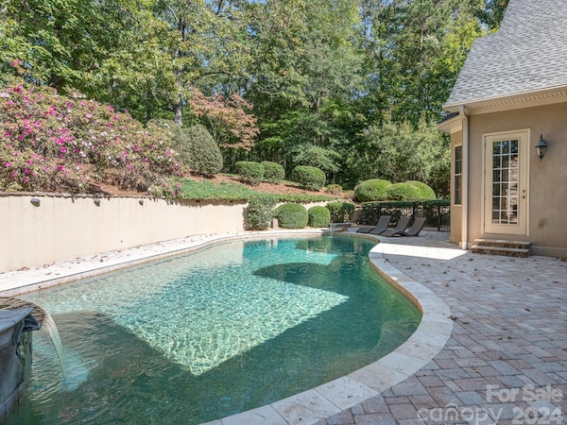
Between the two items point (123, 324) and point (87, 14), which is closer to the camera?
point (123, 324)

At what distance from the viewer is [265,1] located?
19438mm

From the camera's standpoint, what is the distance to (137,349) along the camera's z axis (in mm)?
3683

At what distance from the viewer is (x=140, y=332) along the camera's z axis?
163 inches

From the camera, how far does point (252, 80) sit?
2147 centimetres

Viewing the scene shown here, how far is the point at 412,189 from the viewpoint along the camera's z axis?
1676 cm

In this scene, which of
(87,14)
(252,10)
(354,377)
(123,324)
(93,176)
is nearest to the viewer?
(354,377)

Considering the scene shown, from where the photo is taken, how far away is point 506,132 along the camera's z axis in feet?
26.7

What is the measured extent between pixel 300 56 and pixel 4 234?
805 inches

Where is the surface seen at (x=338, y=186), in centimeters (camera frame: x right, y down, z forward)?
(358, -168, 2123)

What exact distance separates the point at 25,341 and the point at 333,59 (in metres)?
24.4

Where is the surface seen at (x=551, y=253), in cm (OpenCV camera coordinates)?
(621, 95, 761)

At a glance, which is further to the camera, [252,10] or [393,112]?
[393,112]

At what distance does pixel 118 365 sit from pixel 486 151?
30.1 ft

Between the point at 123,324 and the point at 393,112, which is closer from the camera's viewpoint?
the point at 123,324

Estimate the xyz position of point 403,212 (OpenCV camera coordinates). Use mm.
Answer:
(5802, -21, 15903)

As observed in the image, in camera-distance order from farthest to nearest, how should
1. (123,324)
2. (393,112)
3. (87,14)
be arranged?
(393,112) → (87,14) → (123,324)

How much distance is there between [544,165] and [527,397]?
289 inches

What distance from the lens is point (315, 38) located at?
76.0ft

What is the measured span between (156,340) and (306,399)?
93.8 inches

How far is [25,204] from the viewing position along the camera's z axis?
22.7 ft

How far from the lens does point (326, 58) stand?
23.0 metres

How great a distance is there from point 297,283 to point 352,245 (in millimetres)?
5590
